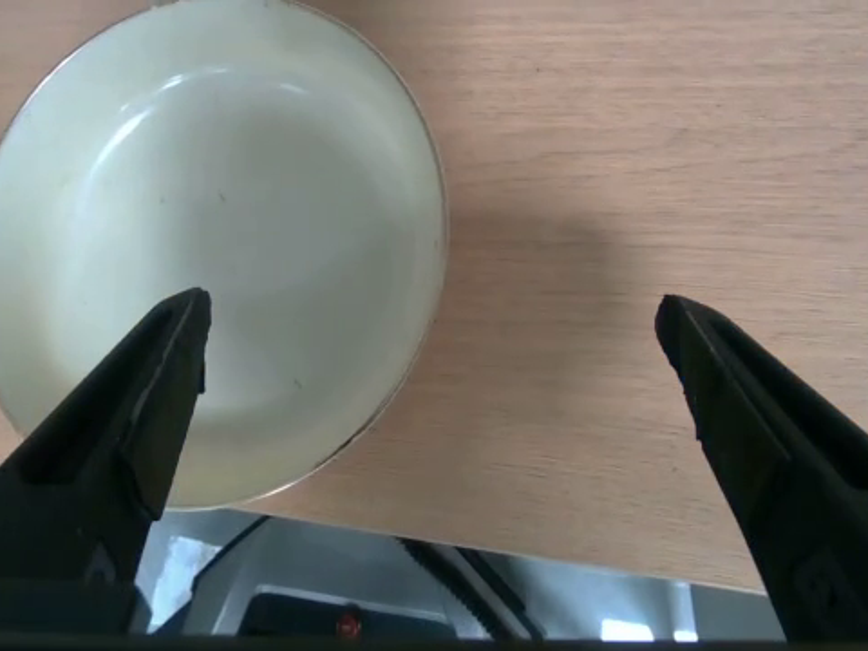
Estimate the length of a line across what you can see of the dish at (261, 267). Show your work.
Actual size ≈ 14.0 cm
Edge pixels: (3, 140), (418, 345)
Size in pixels = √((418 − 3)² + (345 − 140)²) = 463 px
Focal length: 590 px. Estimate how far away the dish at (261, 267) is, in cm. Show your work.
Depth = focal length × actual size / size in pixels = 590 × 14.0 / 463 = 17.8 cm
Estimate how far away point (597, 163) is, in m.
0.166
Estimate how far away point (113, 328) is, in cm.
18.5
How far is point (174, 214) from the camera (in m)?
0.188
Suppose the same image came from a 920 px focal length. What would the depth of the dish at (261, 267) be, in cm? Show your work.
Depth = focal length × actual size / size in pixels = 920 × 14.0 / 463 = 27.8 cm
